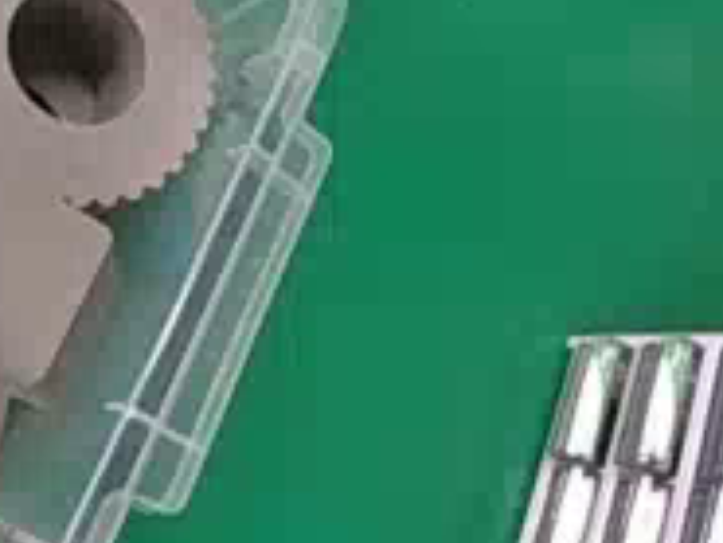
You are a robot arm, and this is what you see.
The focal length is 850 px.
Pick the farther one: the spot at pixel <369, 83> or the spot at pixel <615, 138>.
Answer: The spot at pixel <615, 138>
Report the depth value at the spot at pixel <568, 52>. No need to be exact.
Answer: 60 cm
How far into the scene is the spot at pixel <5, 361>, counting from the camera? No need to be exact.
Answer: 21 cm
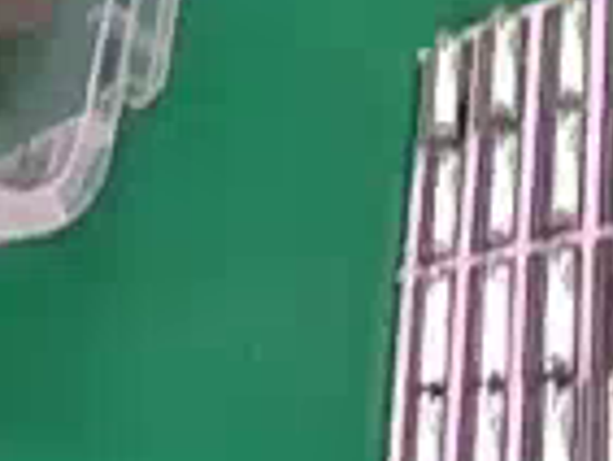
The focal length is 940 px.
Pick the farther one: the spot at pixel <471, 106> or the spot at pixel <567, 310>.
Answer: The spot at pixel <471, 106>
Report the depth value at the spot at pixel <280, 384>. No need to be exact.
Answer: 54 cm
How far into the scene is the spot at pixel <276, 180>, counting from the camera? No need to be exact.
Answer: 57 cm
